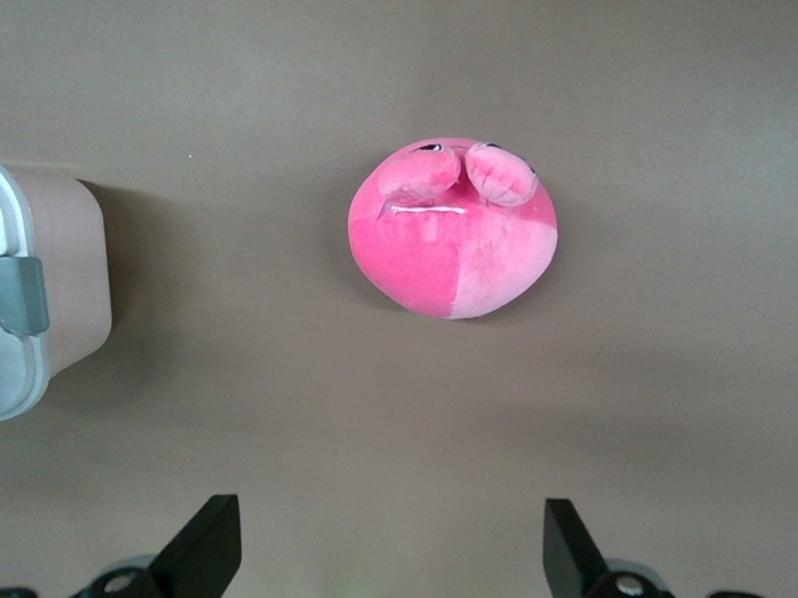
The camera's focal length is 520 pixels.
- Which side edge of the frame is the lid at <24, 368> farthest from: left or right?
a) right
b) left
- a
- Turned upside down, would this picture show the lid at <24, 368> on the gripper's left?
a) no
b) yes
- a
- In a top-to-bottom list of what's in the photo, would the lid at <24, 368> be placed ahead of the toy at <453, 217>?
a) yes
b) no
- b
